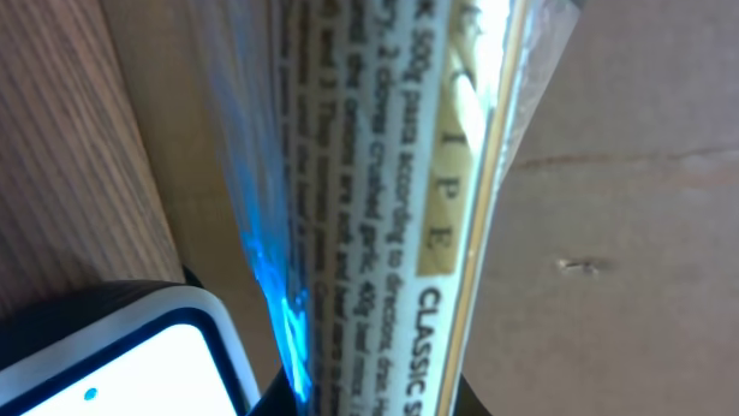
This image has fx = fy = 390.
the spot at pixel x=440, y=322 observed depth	6.1 cm.
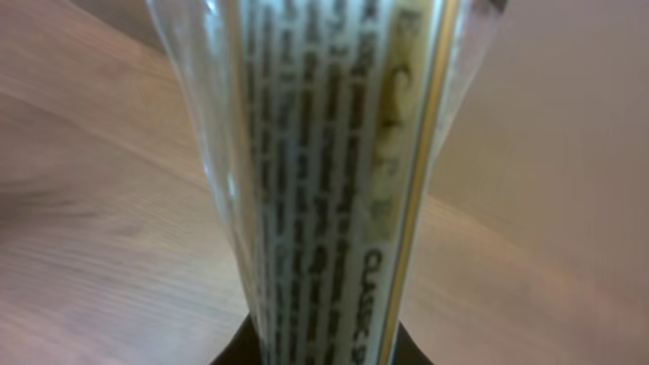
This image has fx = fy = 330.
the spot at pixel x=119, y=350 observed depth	37.2 cm.
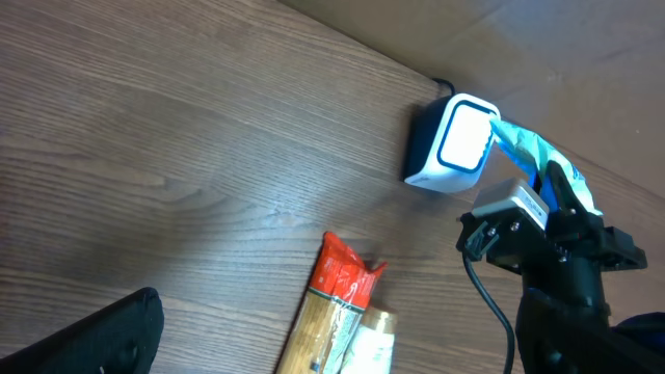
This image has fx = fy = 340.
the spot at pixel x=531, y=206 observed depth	26.1 cm.
